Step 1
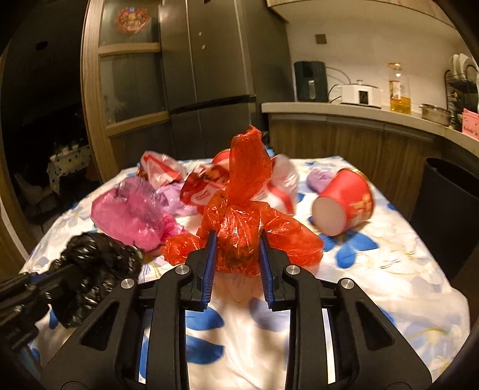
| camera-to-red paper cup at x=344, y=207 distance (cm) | 17 |
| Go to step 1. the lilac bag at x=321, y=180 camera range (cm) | 29 |
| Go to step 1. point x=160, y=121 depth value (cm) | 123 |
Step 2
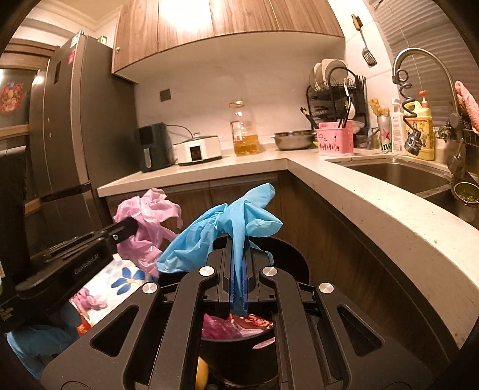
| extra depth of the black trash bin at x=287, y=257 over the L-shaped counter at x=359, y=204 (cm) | 8 |
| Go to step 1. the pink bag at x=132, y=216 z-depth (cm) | 17 |
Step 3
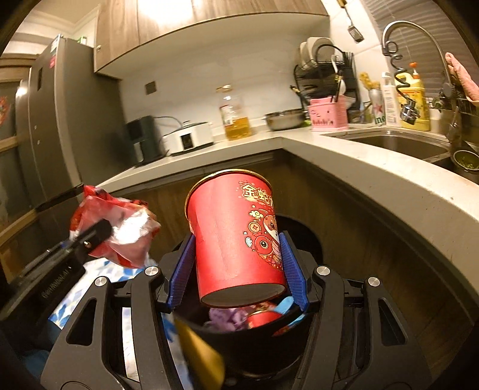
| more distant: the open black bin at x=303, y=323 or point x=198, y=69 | point x=198, y=69 |
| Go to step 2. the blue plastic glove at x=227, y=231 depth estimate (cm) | 12 |
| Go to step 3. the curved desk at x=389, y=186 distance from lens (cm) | 16 |
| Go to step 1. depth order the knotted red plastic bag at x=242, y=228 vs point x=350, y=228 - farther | point x=350, y=228 |
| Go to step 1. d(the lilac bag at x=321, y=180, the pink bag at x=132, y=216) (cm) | 28 |
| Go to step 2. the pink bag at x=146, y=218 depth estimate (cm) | 17 |
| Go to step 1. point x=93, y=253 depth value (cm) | 8 |
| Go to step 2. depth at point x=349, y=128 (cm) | 57 |
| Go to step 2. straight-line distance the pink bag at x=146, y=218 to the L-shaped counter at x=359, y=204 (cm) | 27 |
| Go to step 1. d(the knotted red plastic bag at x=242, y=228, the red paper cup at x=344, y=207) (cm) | 13 |
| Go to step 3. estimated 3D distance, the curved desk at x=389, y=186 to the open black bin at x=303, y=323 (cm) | 19 |
